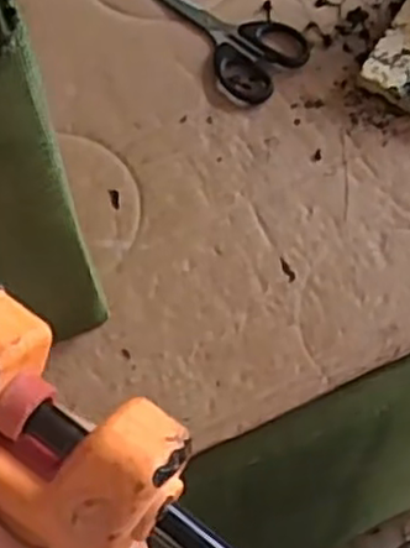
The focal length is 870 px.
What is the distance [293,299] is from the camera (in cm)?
53.2

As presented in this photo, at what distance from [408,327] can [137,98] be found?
23.9 cm

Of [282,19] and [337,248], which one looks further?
[282,19]

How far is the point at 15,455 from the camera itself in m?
0.26

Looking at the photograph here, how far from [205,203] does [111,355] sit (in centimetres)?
11.7

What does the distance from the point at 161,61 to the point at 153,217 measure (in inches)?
4.74

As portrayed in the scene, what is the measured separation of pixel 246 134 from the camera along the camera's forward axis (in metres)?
0.58

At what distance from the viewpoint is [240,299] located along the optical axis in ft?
1.75

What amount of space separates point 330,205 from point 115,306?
0.497 ft

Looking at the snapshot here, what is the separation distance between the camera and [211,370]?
0.51 metres

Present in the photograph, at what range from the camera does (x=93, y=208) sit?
56.3cm

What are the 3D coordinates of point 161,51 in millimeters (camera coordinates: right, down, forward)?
(-29, -153, 615)

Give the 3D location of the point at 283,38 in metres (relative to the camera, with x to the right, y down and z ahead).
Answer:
(0.055, -0.163, 0.613)

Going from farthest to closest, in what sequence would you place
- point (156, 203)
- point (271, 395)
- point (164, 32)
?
1. point (164, 32)
2. point (156, 203)
3. point (271, 395)

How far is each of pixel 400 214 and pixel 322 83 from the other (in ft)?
0.36

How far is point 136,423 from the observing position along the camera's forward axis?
0.24 metres

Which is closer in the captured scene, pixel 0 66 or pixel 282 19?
pixel 0 66

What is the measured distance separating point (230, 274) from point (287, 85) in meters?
0.14

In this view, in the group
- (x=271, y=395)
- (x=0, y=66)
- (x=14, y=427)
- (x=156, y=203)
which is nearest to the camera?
(x=14, y=427)

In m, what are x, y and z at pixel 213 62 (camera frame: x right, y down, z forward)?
(0.006, -0.144, 0.608)

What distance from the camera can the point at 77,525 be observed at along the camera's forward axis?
0.786 feet

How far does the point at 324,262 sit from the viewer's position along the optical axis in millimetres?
542

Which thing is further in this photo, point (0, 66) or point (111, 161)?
point (111, 161)
